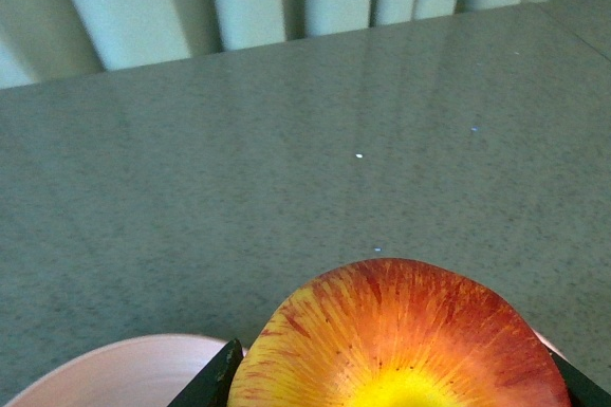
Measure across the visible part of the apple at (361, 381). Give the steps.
True size ≈ 6.0 cm
Opposite edges: (234, 381), (562, 381)
Size in the image = 562 - 234 = 328 px
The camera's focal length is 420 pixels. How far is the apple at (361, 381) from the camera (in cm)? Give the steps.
Distance = focal length · true size / size in the image = 420 · 6.0 / 328 = 7.7 cm
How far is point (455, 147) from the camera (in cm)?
40.0
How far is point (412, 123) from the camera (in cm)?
41.9
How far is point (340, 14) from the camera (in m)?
0.495
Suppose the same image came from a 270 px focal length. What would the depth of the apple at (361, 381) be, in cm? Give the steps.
Distance = focal length · true size / size in the image = 270 · 6.0 / 328 = 4.9 cm
